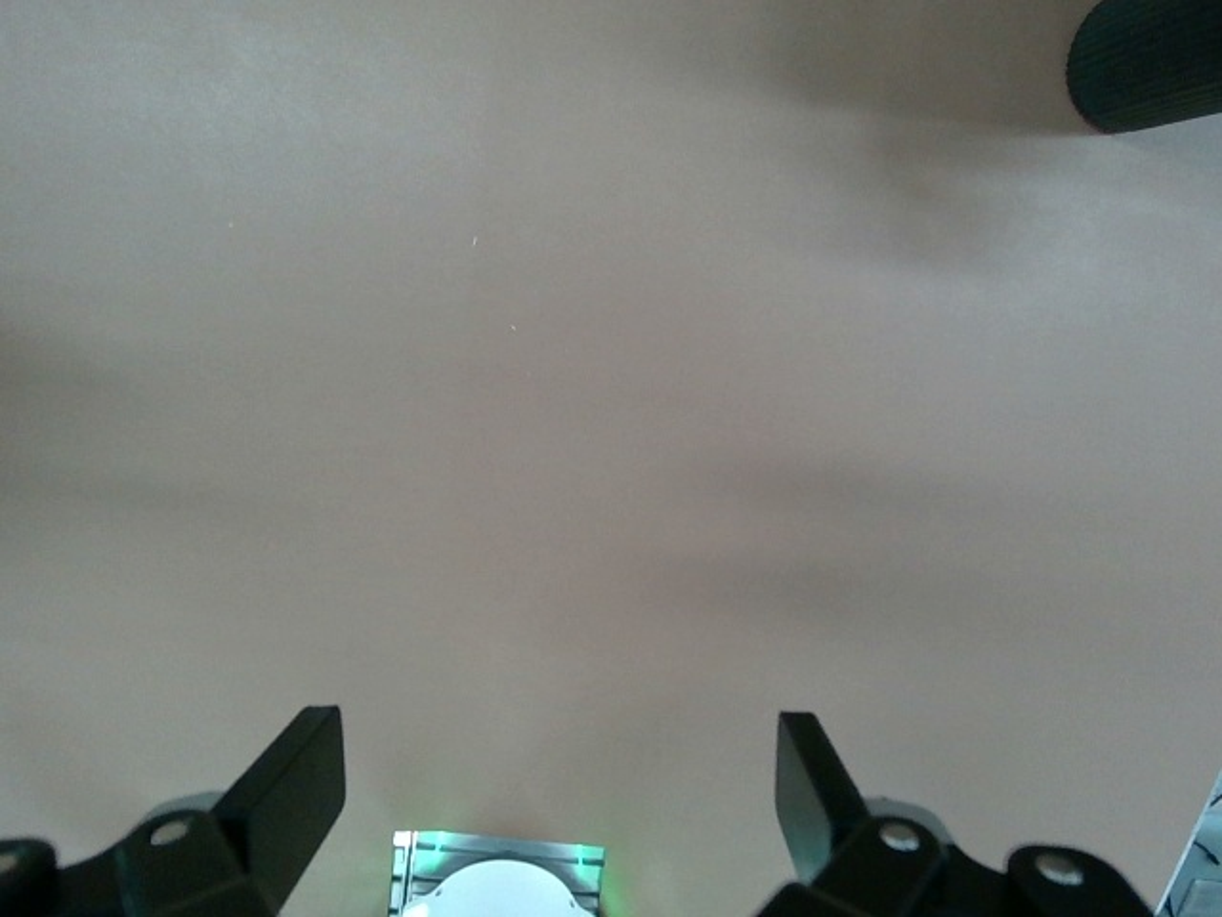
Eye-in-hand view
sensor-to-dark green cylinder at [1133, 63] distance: 46.5 centimetres
